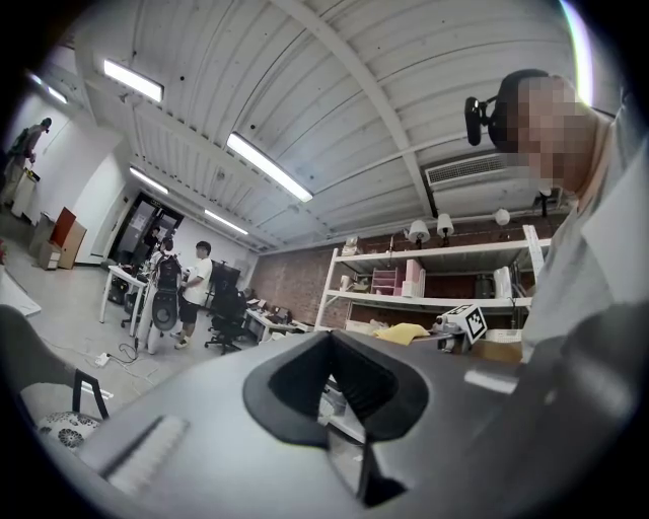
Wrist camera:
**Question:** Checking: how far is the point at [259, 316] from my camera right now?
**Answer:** 268 centimeters.

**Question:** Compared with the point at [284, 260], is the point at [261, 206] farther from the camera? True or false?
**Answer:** false

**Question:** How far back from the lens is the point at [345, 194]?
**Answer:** 220 centimeters from the camera.

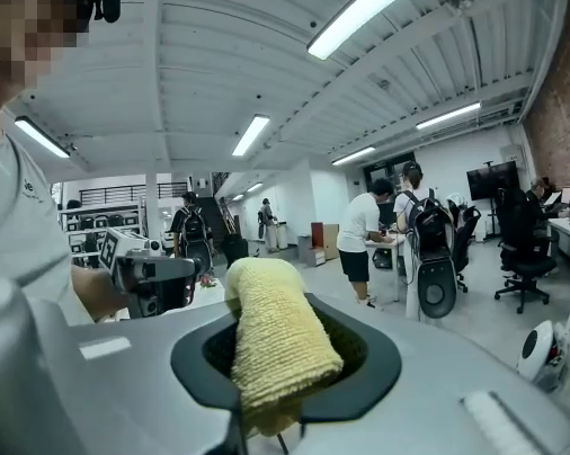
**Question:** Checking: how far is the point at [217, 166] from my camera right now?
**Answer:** 385 centimeters.

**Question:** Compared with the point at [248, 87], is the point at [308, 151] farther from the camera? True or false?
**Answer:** true

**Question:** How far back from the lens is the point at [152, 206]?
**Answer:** 316 centimeters from the camera.

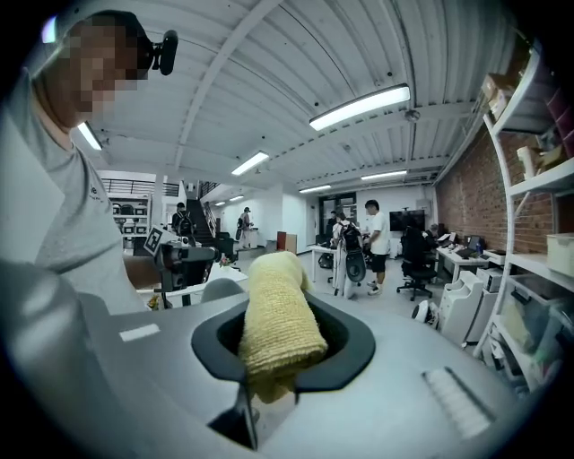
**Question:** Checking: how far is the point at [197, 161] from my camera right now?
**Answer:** 290 centimeters.

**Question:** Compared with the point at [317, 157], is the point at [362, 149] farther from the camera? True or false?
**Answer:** false

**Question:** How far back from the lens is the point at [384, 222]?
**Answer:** 198 centimeters from the camera.

